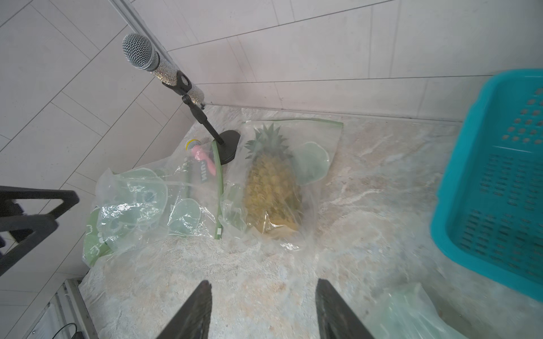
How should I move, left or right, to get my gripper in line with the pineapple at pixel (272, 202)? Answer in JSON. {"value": "right"}
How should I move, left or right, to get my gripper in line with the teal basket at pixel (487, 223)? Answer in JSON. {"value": "right"}
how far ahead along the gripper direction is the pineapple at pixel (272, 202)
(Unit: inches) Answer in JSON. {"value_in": 7.8}
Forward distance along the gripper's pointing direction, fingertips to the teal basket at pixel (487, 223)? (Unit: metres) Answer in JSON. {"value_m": 0.157}
